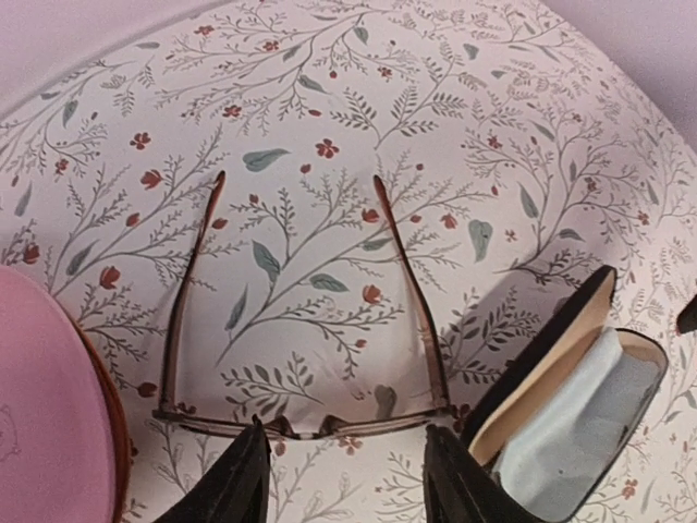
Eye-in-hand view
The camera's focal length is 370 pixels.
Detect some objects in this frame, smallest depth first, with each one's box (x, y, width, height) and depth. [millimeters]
- brown eyeglasses: [152, 172, 303, 268]; 179 mm
- open glasses case: [424, 266, 244, 257]; 179 mm

